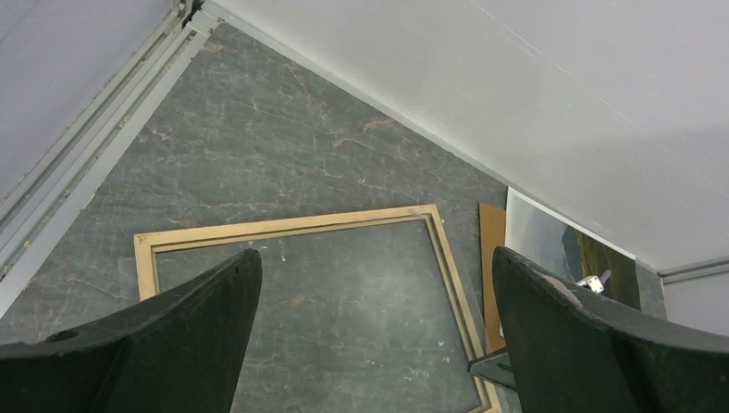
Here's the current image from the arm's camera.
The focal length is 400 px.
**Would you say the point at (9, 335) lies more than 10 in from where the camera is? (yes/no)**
yes

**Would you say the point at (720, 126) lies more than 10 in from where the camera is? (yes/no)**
yes

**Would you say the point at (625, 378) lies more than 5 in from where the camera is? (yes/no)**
no

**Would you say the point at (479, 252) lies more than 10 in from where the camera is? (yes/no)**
yes

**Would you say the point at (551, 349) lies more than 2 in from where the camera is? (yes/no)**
yes

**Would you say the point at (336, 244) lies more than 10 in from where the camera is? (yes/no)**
yes

